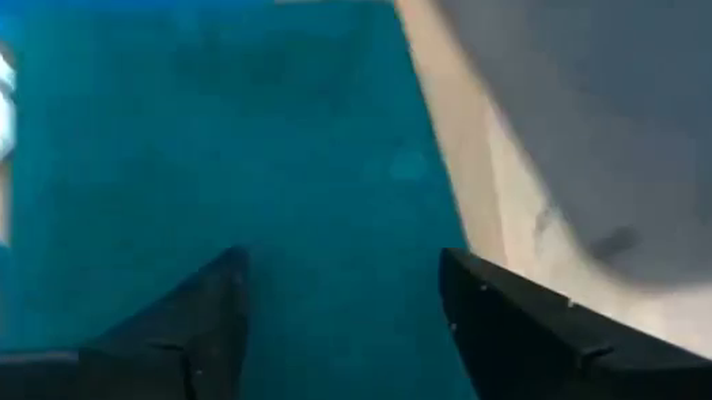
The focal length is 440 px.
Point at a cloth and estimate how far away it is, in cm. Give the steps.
Location: (212, 147)
Edges: (13, 227), (457, 212)
Size in pixels = √((457 − 13)² + (227 − 212)²) = 444 px
Real size ≈ 10.7 cm
Distance = focal length × real size ÷ size in pixels = 440 × 10.7 ÷ 444 = 10.6 cm
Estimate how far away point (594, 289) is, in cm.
13.2
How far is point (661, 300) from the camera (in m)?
0.132
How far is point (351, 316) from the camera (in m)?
0.101
